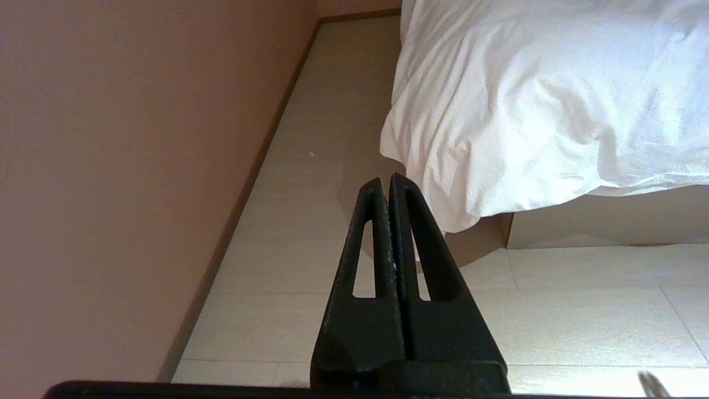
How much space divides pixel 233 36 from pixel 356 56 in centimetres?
89.8

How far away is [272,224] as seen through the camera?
3.953 feet

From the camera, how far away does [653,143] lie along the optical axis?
1.980 feet

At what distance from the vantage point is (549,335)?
2.725 feet

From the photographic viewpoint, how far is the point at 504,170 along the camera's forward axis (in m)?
0.614

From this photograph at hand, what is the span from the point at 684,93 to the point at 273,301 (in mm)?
976

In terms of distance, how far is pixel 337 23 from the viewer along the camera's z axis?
2.430 meters

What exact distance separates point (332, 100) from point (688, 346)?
1499 mm

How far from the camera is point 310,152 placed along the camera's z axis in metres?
1.458

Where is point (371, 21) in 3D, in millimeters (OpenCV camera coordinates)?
(103, -1220, 2373)

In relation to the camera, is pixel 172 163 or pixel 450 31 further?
pixel 172 163

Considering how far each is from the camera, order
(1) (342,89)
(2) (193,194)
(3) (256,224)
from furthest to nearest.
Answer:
(1) (342,89)
(3) (256,224)
(2) (193,194)

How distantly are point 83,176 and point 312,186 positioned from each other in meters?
0.728

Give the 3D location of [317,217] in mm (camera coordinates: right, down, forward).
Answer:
(-130, 40, 1200)

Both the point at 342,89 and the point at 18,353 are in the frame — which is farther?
the point at 342,89

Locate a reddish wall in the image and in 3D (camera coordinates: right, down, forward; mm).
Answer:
(111, 166), at (-511, -81, 742)

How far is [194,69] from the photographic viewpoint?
1041mm

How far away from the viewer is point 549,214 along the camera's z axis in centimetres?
90.2
